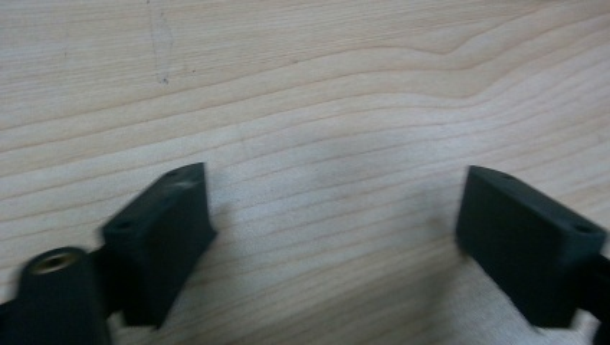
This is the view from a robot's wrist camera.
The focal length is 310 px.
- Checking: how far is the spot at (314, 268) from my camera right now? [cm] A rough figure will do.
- About 10 centimeters
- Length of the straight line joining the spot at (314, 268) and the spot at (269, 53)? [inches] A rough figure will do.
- About 4 inches
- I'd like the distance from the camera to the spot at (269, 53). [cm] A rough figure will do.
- About 14 centimeters
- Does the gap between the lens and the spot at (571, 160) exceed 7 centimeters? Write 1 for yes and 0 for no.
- 1
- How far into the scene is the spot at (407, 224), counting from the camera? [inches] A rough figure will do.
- About 4 inches
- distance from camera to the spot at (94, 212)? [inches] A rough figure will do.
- About 4 inches
